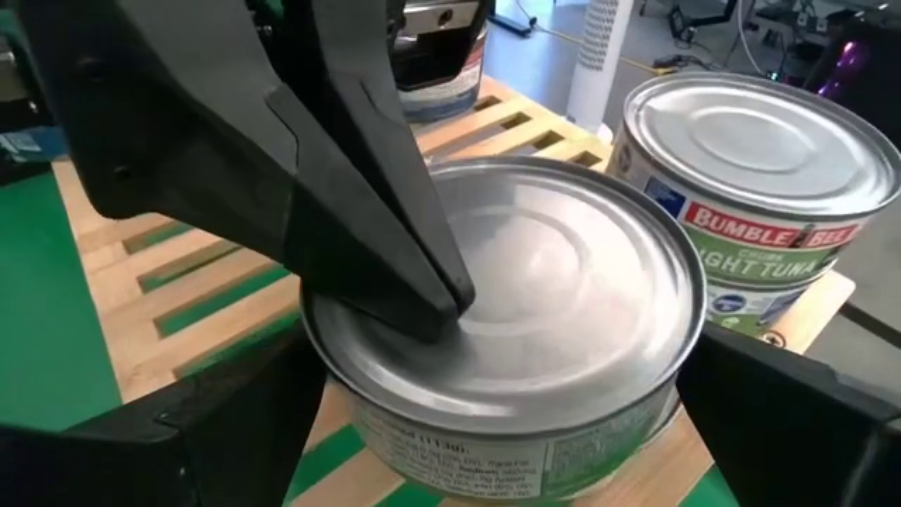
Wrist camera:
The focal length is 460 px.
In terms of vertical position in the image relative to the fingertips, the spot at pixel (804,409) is further down.
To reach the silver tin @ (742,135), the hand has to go right.
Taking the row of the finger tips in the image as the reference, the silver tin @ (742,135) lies above it.
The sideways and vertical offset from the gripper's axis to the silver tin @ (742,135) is 3.4 inches right and 1.5 inches up.
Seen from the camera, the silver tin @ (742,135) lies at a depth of 6.1 inches.
